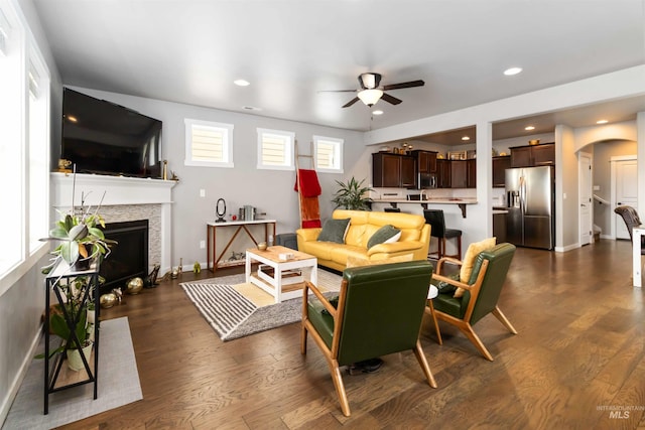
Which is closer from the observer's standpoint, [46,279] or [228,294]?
[46,279]

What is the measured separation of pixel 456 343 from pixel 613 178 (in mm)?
8422

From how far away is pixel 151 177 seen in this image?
14.9ft

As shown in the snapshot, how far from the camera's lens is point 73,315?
2.00 metres

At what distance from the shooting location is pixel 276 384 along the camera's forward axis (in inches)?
81.7

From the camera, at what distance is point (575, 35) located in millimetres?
2988

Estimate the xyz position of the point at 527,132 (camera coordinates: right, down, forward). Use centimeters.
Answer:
(467, -188, 741)

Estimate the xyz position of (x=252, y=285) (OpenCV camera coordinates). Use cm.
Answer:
(-90, 90, 416)

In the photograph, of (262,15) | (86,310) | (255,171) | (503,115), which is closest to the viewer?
(86,310)

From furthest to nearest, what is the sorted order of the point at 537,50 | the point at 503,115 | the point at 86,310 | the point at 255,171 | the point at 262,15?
the point at 255,171 > the point at 503,115 > the point at 537,50 > the point at 262,15 > the point at 86,310

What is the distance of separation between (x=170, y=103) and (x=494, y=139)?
7.60m

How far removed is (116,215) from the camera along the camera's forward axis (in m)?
3.96

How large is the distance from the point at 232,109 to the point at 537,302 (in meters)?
5.04

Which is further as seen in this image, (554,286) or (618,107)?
(618,107)

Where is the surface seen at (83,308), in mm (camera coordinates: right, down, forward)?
(-1506, 590, 2049)

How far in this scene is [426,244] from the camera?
173 inches

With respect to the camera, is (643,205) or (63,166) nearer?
(63,166)

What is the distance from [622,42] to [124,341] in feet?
17.3

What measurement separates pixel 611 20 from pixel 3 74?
455cm

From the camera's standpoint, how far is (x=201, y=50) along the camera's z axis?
327 cm

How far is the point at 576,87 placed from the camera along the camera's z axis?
4133 mm

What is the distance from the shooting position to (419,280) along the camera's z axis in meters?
1.89

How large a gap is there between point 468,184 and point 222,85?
700 centimetres
